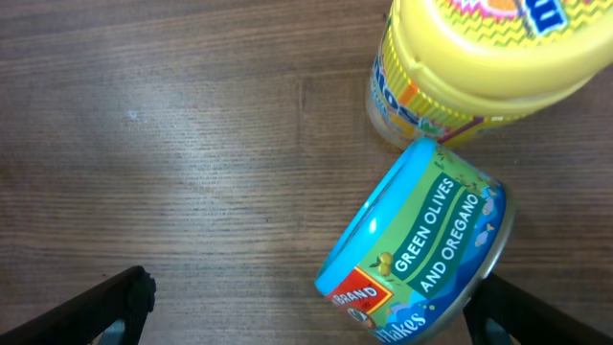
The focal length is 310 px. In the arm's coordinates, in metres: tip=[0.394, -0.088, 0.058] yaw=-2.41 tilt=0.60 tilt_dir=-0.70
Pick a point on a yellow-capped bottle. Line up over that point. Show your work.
Yellow-capped bottle: pixel (479, 57)
Going straight down, the gripper lands at: (316, 255)
Gap right in the picture ≈ 0.044 m
Gap up in the picture ≈ 0.058 m
Picture right, in the arm's axes = (cos(yaw), sin(yaw)) = (cos(-2.41), sin(-2.41)) = (-0.744, -0.668)
Picture up, in the arm's axes = (-sin(yaw), cos(yaw)) = (0.668, -0.744)
Move = gap right · picture right + gap up · picture up = 0.044 · (-0.744, -0.668) + 0.058 · (0.668, -0.744) = (0.006, -0.073) m
Target = tip + move = (0.394, -0.088) + (0.006, -0.073) = (0.400, -0.161) m
Distance to move = √(0.006² + (-0.073)²) = 0.073 m
Lined up already (within 0.02 m)? 0.073 ≥ 0.02, so no
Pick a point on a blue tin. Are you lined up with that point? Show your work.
Blue tin: pixel (421, 248)
Going straight down, the gripper lands at: (316, 255)
Gap right in the picture ≈ 0.035 m
Gap up in the picture ≈ 0.012 m
Picture right, in the arm's axes = (cos(yaw), sin(yaw)) = (cos(-2.41), sin(-2.41)) = (-0.744, -0.668)
Picture up, in the arm's axes = (-sin(yaw), cos(yaw)) = (0.668, -0.744)
Move = gap right · picture right + gap up · picture up = 0.035 · (-0.744, -0.668) + 0.012 · (0.668, -0.744) = (-0.018, -0.032) m
Target = tip + move = (0.394, -0.088) + (-0.018, -0.032) = (0.376, -0.120) m
Distance to move = √((-0.018)² + (-0.032)²) = 0.037 m
Lined up (within 0.02 m)? 0.037 ≥ 0.02, so no
